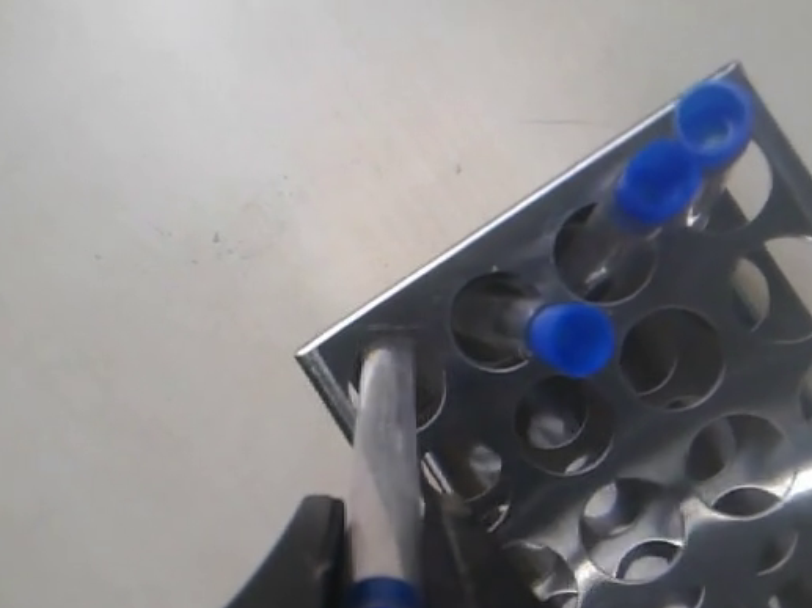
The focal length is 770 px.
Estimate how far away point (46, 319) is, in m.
0.265
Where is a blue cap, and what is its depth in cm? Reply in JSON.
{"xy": [570, 336], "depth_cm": 12.8}
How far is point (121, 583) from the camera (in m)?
0.262
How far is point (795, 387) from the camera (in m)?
0.159
